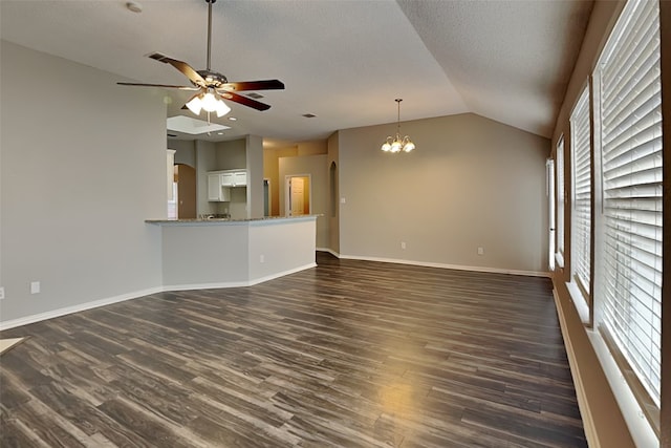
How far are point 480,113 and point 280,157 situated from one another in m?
5.55

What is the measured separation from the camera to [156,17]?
2.99 metres

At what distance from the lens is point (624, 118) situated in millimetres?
1375

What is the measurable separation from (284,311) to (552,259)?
422 cm

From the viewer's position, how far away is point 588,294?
7.25 feet

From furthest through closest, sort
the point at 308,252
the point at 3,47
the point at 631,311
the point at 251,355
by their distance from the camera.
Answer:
the point at 308,252, the point at 3,47, the point at 251,355, the point at 631,311

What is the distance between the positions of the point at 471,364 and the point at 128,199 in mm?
4276

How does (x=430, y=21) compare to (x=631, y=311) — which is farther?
(x=430, y=21)

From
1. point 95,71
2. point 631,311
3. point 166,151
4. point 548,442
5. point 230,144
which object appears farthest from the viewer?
point 230,144

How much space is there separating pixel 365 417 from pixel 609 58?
7.02ft

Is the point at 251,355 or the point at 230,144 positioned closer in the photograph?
the point at 251,355

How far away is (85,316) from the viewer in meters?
3.84

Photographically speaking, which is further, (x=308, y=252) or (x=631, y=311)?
(x=308, y=252)

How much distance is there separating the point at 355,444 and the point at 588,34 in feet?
8.55

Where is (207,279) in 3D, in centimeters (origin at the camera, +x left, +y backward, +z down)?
(181, -507, 78)

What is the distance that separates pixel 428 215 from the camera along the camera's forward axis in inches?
267

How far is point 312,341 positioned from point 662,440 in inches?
99.2

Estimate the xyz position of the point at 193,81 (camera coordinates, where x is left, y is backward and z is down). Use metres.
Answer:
(1.13, -2.86, -1.13)

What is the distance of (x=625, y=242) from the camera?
1387 millimetres

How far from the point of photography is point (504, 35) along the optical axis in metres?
2.64

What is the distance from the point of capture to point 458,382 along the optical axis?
2373 mm

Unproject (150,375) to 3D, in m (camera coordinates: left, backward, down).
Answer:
(1.28, -2.49, 1.04)

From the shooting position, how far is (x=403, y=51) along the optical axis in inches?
144
